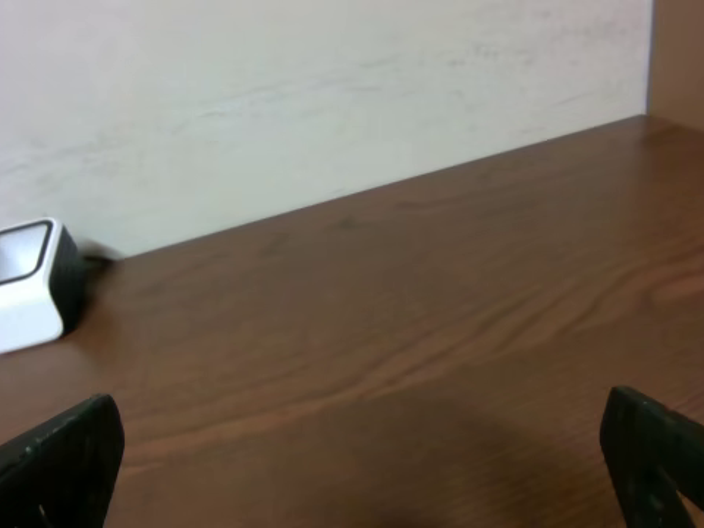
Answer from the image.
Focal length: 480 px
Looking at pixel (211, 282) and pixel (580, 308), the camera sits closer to pixel (580, 308).
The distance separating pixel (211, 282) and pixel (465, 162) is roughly 0.356 m.
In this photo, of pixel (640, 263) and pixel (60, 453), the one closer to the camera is pixel (60, 453).
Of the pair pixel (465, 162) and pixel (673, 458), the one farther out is pixel (465, 162).
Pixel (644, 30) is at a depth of 0.588 m.
